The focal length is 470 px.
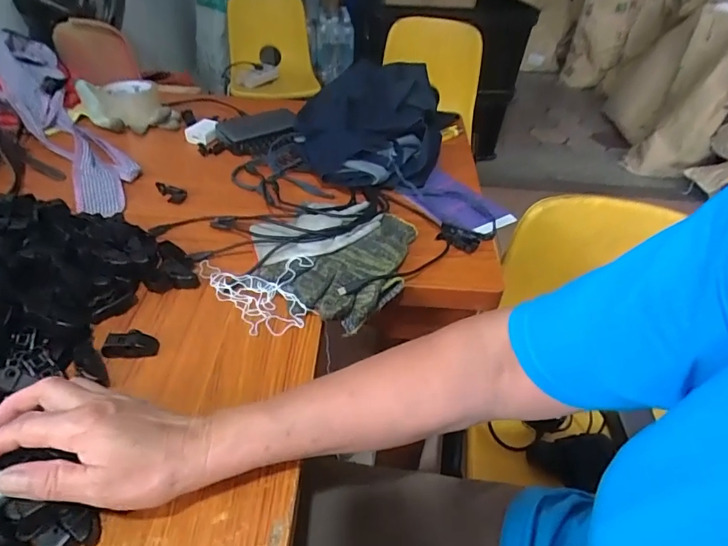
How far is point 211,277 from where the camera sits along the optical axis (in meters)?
0.495

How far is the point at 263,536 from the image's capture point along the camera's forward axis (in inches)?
12.53

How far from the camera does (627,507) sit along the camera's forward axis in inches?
9.82

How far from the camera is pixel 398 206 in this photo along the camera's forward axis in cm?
63.0

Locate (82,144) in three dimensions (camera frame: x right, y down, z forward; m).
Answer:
(-0.408, -0.186, 0.678)

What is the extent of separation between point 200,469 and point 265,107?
0.663 metres

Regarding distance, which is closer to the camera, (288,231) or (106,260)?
(106,260)

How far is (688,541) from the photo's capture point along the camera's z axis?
0.216 m

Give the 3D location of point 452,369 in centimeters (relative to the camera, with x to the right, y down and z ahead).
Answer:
(6.5, 7.2, 34.5)

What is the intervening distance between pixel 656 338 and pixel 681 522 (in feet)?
0.289

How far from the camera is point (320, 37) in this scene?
2.505 meters

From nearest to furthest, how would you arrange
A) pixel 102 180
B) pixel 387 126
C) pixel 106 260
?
pixel 106 260 → pixel 102 180 → pixel 387 126

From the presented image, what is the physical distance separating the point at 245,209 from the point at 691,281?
48.6 centimetres

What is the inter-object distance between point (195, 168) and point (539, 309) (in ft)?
1.752

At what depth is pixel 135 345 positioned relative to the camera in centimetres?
41.4

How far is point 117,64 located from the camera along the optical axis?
1233mm

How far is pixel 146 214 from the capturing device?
58.8 cm

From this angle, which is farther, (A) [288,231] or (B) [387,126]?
(B) [387,126]

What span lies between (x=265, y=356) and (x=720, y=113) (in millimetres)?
2429

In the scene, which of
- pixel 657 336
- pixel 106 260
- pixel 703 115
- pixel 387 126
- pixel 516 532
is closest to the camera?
pixel 657 336

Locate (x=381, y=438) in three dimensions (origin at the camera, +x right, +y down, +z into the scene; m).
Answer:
(0.013, 0.122, 0.345)

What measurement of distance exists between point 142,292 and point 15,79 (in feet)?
1.713

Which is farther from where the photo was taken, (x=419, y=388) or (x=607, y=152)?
(x=607, y=152)
